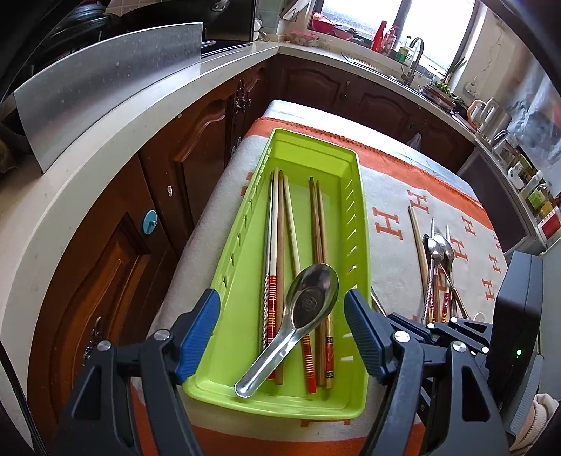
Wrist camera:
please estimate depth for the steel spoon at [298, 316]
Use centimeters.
15.4cm
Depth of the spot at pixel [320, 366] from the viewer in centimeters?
15.2cm
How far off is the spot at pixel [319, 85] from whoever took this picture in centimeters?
74.2cm
